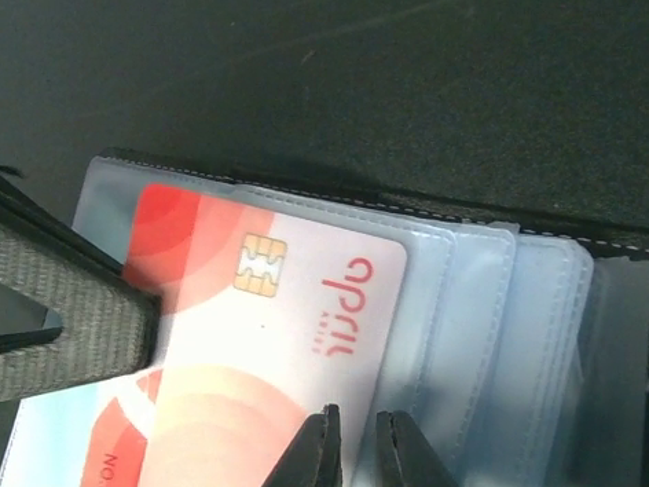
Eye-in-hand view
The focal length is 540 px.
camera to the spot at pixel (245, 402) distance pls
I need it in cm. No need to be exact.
That's 10 centimeters.
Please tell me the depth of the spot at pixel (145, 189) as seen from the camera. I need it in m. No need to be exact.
The spot at pixel (145, 189) sits about 0.11 meters away.
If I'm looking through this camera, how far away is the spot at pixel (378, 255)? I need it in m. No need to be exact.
About 0.10 meters.
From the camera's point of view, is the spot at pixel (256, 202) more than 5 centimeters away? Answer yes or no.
Yes.
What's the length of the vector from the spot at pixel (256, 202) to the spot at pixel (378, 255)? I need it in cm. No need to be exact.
~3 centimeters
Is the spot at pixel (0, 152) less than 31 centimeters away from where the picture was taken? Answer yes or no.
Yes.
